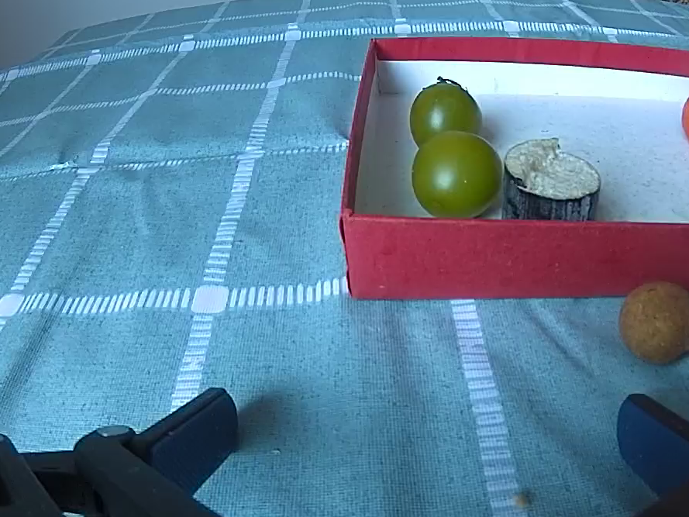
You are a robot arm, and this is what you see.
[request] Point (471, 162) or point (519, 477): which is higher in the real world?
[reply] Point (471, 162).
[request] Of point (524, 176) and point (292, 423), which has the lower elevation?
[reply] Point (292, 423).
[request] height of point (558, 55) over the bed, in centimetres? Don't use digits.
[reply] Three centimetres.
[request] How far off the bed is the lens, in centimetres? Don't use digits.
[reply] Thirteen centimetres.
